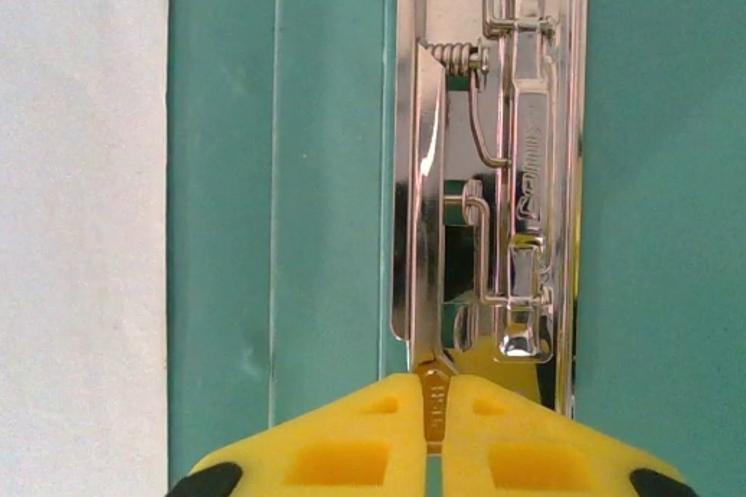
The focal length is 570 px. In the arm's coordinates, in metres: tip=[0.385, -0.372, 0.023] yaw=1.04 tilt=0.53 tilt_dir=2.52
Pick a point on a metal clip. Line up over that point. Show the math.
Metal clip: pixel (493, 18)
Spot straight below the gripper: (435, 398)
Gap right in the image ≈ 0.009 m
Gap up in the image ≈ 0.067 m
Image right, in the arm's axes = (cos(yaw), sin(yaw)) = (cos(1.04), sin(1.04)) = (0.506, 0.862)
Image up, in the arm's axes = (-sin(yaw), cos(yaw)) = (-0.862, 0.506)
Move = gap right · image right + gap up · image up = 0.009 · (0.506, 0.862) + 0.067 · (-0.862, 0.506) = (-0.053, 0.042) m
Target = tip + move = (0.385, -0.372) + (-0.053, 0.042) = (0.332, -0.330) m
Length of the move = √((-0.053)² + 0.042²) = 0.068 m
Lined up before moving (within 0.02 m)? 0.068 ≥ 0.02, so no
